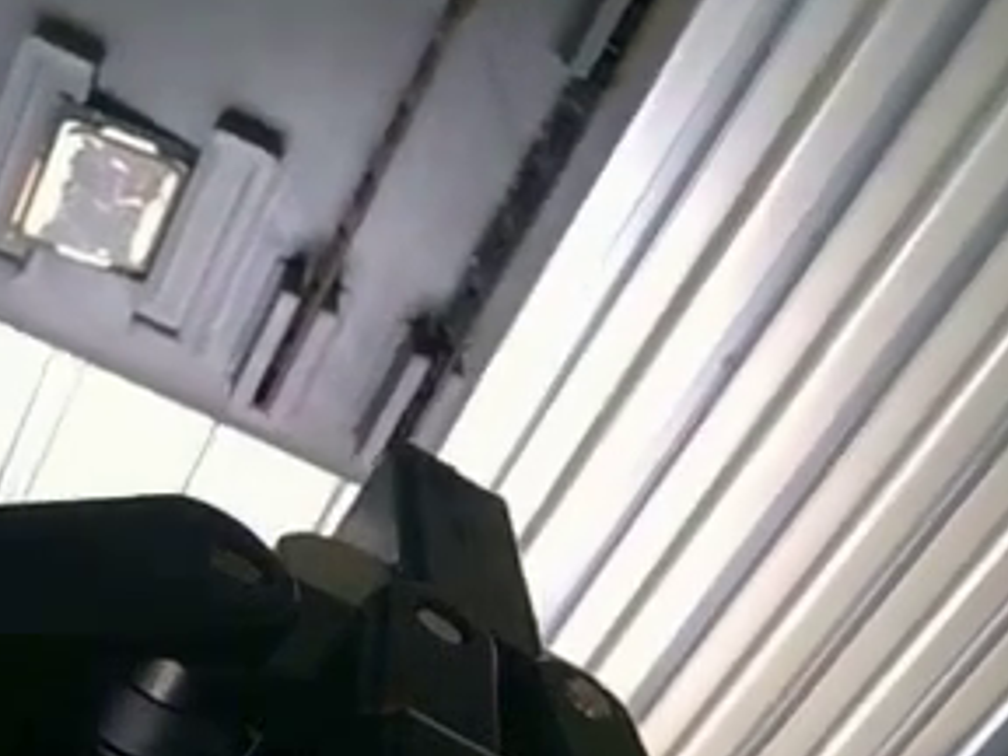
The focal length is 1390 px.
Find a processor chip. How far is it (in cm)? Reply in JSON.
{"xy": [103, 190], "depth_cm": 33.4}
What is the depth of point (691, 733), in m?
0.431
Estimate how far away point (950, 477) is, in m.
0.387
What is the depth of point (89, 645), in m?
0.100
